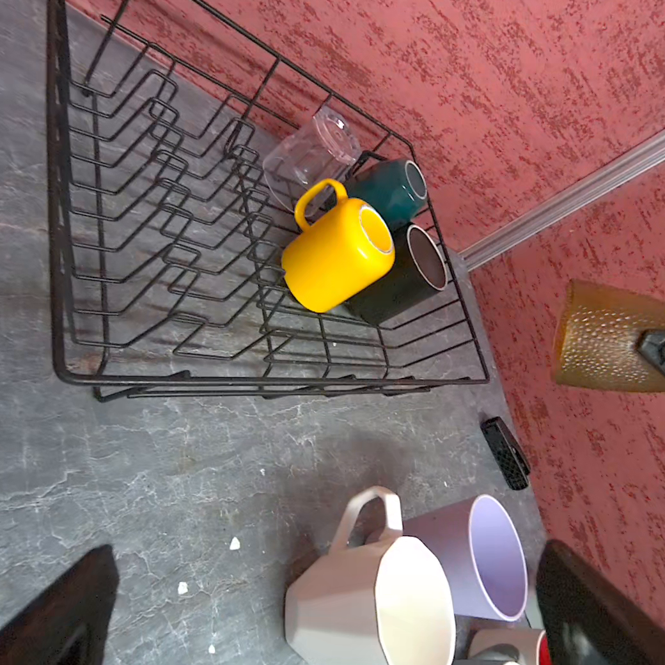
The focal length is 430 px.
**Question:** Rebuilding this photo as paper cutout layers, should the white mug at (x=367, y=605) be placed in front of the yellow mug at (x=341, y=253)?
**Answer:** yes

**Question:** Held up as a printed transparency and seen from its printed side, which side of the lavender tumbler would the yellow mug at (x=341, y=253) be on, right or left?
**Answer:** left

**Question:** Is it untrue that the lavender tumbler is not left of the yellow mug at (x=341, y=253)?
**Answer:** no

**Question:** With focus locked on the white mug at (x=367, y=605), does the black mug at (x=418, y=277) sit behind the focus or in front of the focus?
**Answer:** behind the focus

